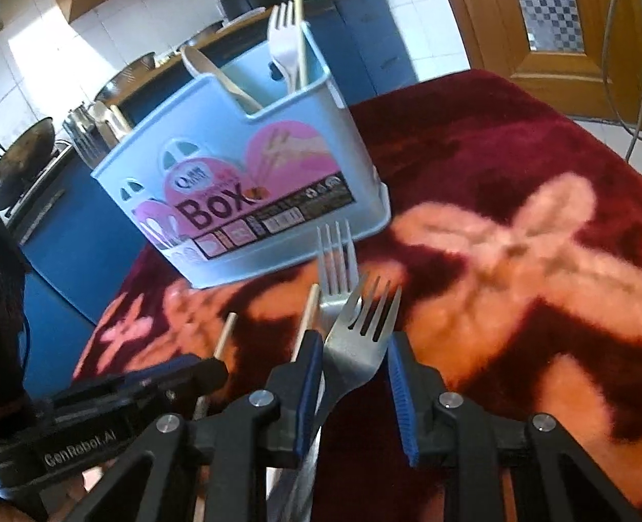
<question>What is the depth value of the metal fork near [360, 335], in metres?</question>
<answer>0.132 m</answer>
<question>What is the depth value of the red cloth near [558, 223], in metres?</question>
<answer>0.139 m</answer>
<question>What is the depth value of pixel [415, 73], in metres?</question>
<answer>1.337 m</answer>
<question>What is the depth value of pixel [131, 431], in metres?</question>
<answer>0.093 m</answer>
<question>What is the depth value of pixel [493, 459], in metres?</question>
<answer>0.051 m</answer>
<question>What is the depth value of pixel [98, 279], in metres?</question>
<answer>0.584 m</answer>
